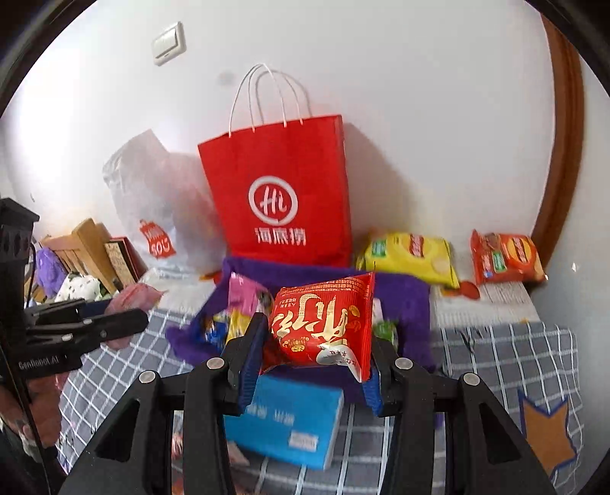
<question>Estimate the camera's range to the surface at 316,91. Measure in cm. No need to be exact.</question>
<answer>32</answer>
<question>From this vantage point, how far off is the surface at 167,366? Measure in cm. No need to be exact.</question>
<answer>30</answer>
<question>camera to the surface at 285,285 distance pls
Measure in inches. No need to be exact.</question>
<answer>16</answer>
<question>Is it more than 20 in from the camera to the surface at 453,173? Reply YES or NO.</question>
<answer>NO</answer>
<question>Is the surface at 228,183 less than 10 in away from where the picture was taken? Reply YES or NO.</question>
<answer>NO</answer>
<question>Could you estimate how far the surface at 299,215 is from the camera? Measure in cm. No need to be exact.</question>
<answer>37</answer>
